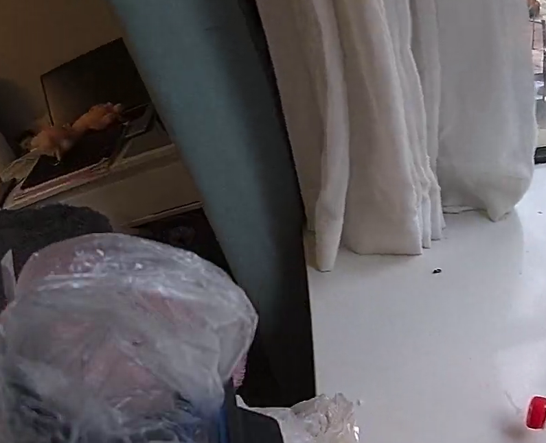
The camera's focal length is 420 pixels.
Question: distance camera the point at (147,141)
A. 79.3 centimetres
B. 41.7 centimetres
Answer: A. 79.3 centimetres

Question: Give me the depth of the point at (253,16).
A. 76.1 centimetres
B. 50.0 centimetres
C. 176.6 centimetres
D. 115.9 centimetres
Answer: B. 50.0 centimetres

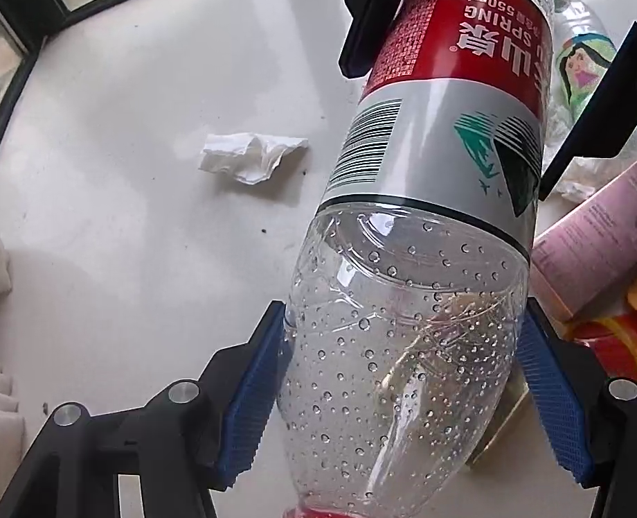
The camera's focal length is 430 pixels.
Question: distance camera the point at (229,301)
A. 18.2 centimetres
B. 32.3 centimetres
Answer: B. 32.3 centimetres

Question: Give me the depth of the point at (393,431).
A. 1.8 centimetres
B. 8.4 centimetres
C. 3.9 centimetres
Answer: B. 8.4 centimetres

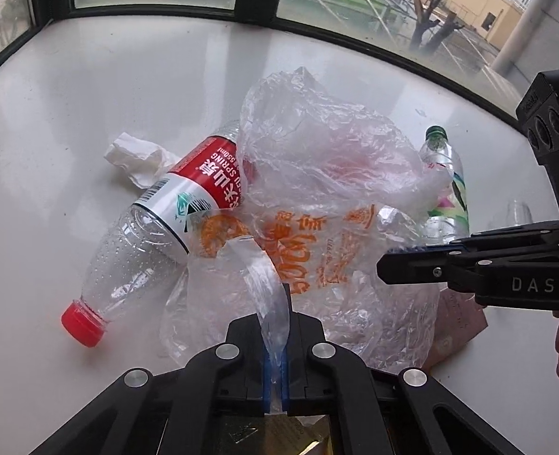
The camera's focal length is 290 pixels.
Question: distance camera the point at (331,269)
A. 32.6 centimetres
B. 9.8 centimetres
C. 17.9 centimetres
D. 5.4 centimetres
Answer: C. 17.9 centimetres

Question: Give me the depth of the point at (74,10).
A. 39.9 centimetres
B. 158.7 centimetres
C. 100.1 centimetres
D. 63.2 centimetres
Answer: A. 39.9 centimetres

